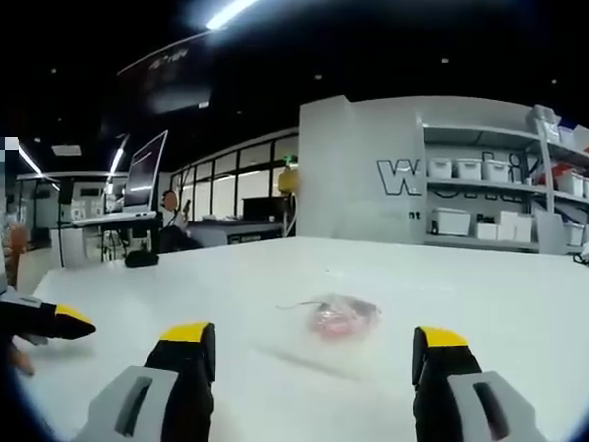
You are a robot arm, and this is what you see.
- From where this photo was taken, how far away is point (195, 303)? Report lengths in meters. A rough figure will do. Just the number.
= 0.3
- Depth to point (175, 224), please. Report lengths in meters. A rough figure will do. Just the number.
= 2.4
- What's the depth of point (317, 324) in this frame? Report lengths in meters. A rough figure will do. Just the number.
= 0.2
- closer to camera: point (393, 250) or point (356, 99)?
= point (393, 250)
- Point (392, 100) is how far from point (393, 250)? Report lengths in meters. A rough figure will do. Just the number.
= 2.6
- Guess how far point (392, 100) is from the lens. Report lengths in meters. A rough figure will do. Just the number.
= 2.3
